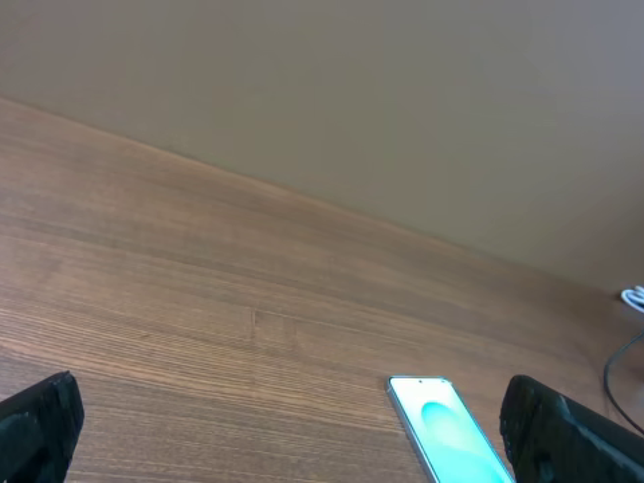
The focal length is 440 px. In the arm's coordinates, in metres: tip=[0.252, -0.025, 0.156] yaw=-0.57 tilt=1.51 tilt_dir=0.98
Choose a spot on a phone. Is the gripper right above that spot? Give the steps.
Phone: at (456, 455)
Going straight down, the gripper lands: below the picture
Gap right in the picture ≈ 0.194 m
Gap up in the picture ≈ 0.137 m
Picture right, in the arm's axes = (cos(yaw), sin(yaw)) = (cos(-0.57), sin(-0.57)) = (0.842, -0.540)
Picture up, in the arm's axes = (-sin(yaw), cos(yaw)) = (0.540, 0.842)
Move = gap right · picture right + gap up · picture up = 0.194 · (0.842, -0.540) + 0.137 · (0.540, 0.842) = (0.237, 0.011) m
New position = tip + move = (0.252, -0.025) + (0.237, 0.011) = (0.489, -0.014) m
Distance to move = √(0.237² + 0.011²) = 0.237 m
Lined up (within 0.02 m)? 0.237 ≥ 0.02, so no
